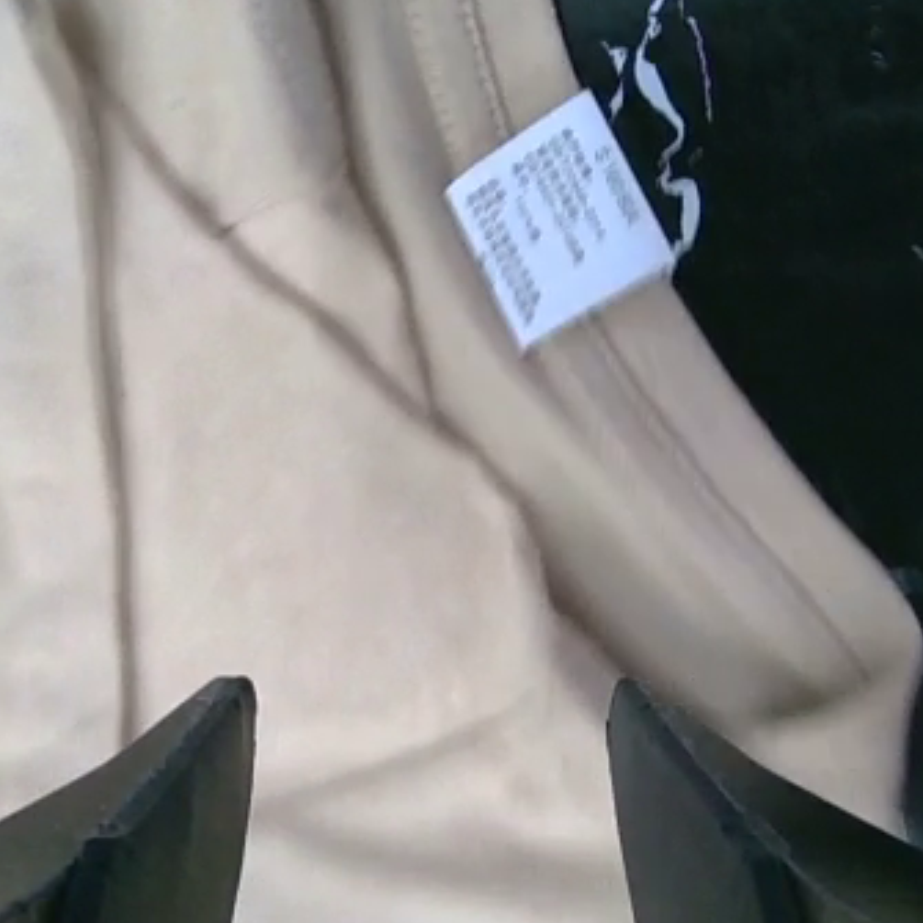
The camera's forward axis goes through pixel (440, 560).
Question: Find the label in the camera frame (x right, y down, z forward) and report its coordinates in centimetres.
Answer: (2.0, -5.6, 18.4)

